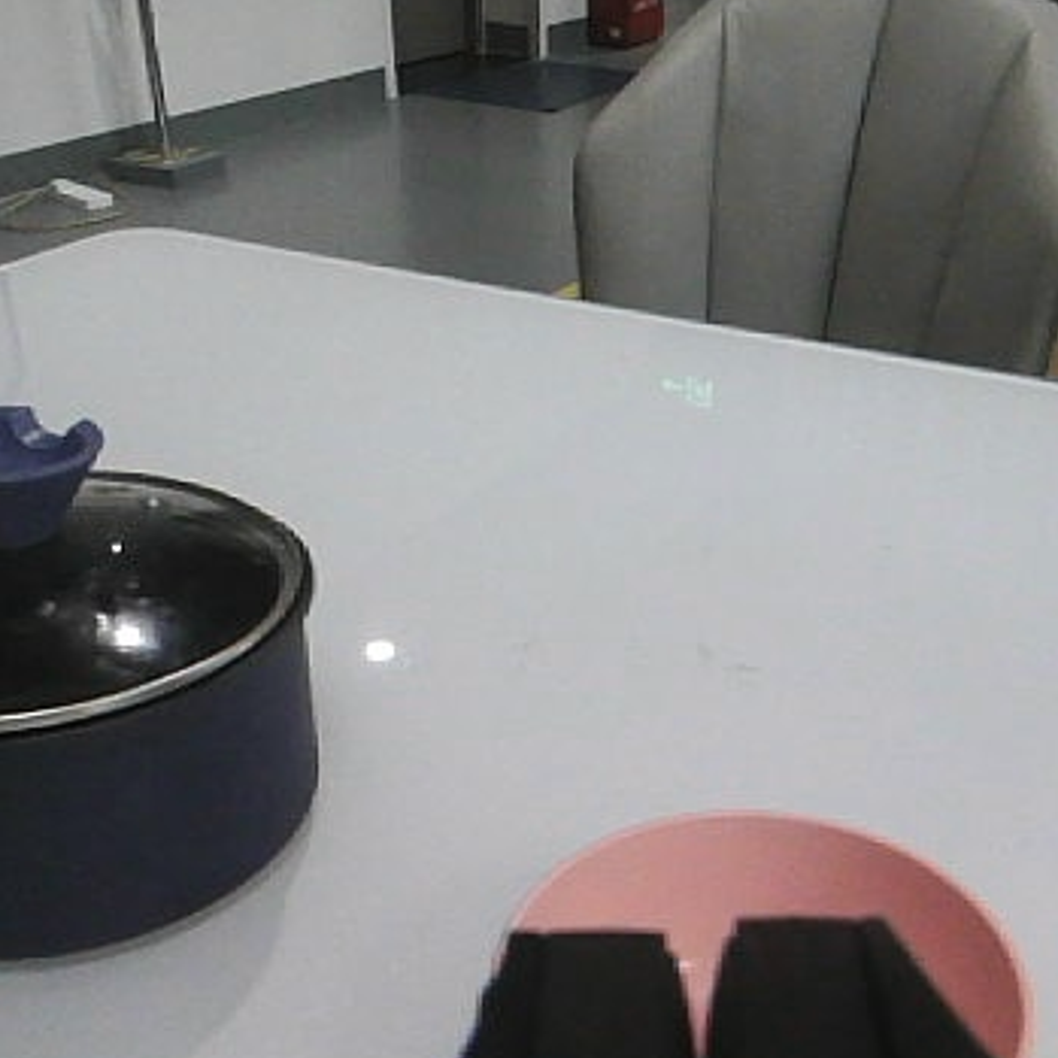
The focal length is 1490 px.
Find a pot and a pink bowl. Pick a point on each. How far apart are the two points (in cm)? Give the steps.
Pot: pixel (22, 668), depth ~ 42.4 cm
Pink bowl: pixel (689, 877), depth ~ 42.7 cm
Difference across the image ~ 19.8 cm
Depth difference = 42.7 - 42.4 = 0.3 cm
Total distance = sqrt(difference across the image**2 + depth difference**2) = sqrt(19.8**2 + 0.3**2) = 19.8 cm
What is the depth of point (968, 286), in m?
1.326
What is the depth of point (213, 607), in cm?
46.4
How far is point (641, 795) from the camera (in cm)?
53.5
